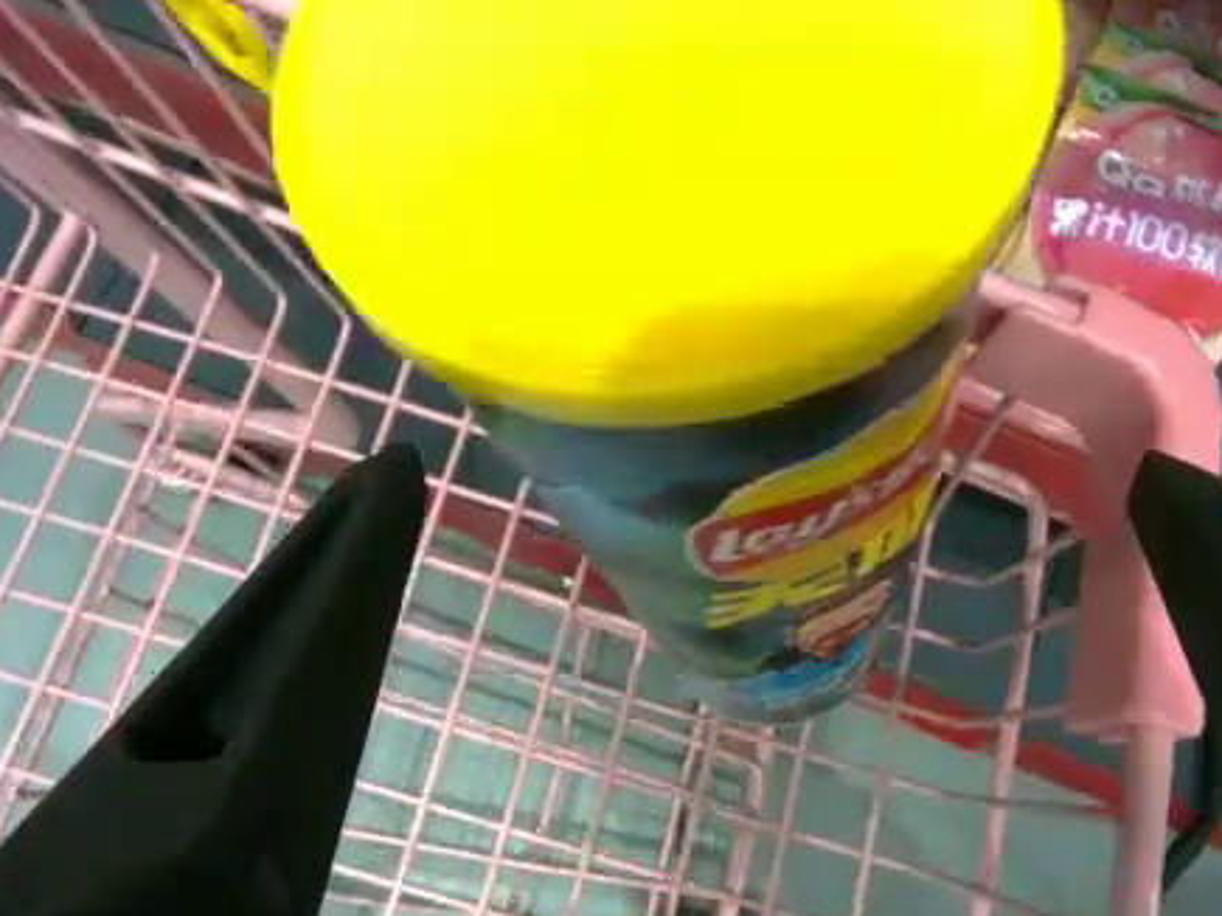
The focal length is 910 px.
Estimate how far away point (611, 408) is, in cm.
7.4
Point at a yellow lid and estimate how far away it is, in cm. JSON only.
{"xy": [650, 200], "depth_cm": 7.5}
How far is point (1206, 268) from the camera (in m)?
0.394
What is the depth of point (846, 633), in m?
0.175
